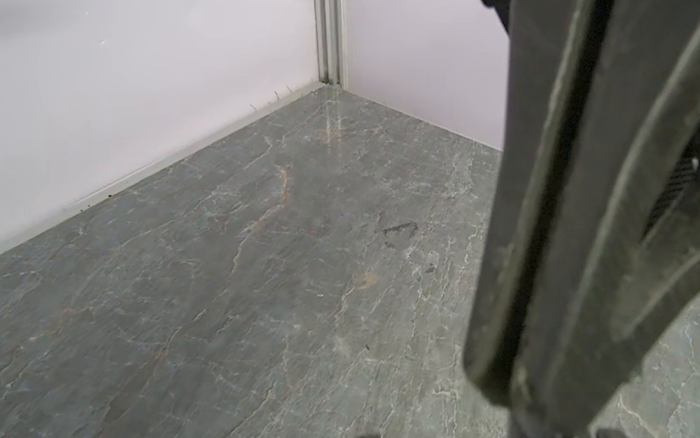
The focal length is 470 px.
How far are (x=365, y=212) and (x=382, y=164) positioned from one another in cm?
9.8

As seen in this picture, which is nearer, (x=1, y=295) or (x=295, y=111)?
(x=1, y=295)

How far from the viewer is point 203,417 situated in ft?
1.350

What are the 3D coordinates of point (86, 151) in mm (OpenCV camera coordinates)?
(-277, -73, 621)

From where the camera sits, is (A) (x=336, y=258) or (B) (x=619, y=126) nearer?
(B) (x=619, y=126)

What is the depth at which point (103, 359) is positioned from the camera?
1.503 ft

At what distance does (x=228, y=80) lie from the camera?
73.3cm

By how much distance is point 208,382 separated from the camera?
43.3 centimetres

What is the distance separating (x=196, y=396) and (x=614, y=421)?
34.3 cm

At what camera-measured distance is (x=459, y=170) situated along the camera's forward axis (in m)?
0.637

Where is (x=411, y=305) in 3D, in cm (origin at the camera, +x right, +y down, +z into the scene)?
(6.5, 8.0, 47.5)

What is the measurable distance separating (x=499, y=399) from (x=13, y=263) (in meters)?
0.577

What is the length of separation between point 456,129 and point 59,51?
495 millimetres

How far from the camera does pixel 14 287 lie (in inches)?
20.60

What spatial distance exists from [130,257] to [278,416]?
235mm

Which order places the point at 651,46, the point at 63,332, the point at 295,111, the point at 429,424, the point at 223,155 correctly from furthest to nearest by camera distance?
the point at 295,111 > the point at 223,155 > the point at 63,332 > the point at 429,424 > the point at 651,46

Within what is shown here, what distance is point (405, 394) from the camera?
0.406 meters

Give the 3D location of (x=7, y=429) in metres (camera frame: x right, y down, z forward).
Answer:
(-0.230, 0.137, 0.421)

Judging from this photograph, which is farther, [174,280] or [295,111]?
[295,111]

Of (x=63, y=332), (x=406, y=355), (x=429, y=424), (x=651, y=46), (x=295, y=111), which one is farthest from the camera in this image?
(x=295, y=111)

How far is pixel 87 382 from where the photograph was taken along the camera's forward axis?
443 mm

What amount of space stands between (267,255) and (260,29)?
14.37 inches

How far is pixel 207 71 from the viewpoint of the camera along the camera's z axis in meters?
0.700
